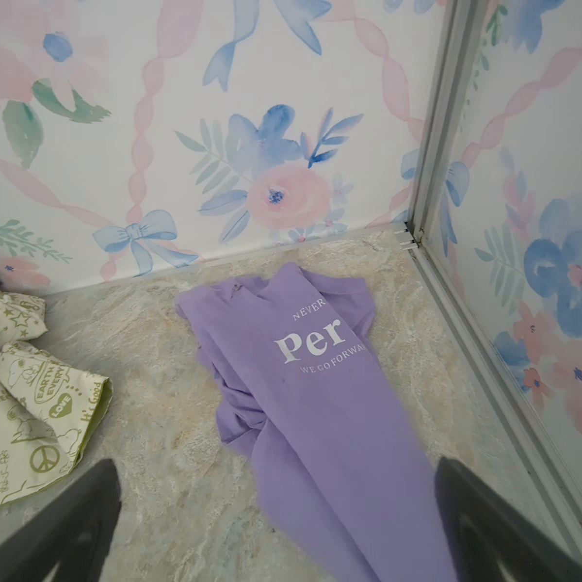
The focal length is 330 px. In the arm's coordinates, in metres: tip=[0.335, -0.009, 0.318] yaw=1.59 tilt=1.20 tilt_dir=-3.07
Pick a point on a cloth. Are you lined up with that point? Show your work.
Cloth: pixel (316, 403)
Going straight down, the gripper lands at: (317, 562)
Error right in the picture ≈ 0.011 m
Error up in the picture ≈ 0.130 m
Picture right, in the arm's axes = (cos(yaw), sin(yaw)) = (cos(1.59), sin(1.59)) = (-0.019, 1.000)
Picture up, in the arm's axes = (-sin(yaw), cos(yaw)) = (-1.000, -0.019)
Move = error right * picture right + error up * picture up = 0.011 * (-0.019, 1.000) + 0.130 * (-1.000, -0.019) = (-0.130, 0.009) m
Target = tip + move = (0.335, -0.009) + (-0.130, 0.009) = (0.205, 0.000) m
Distance to move = sqrt((-0.130)^2 + 0.009^2) = 0.130 m
Lined up (within 0.02 m)? 0.130 >= 0.02, so no
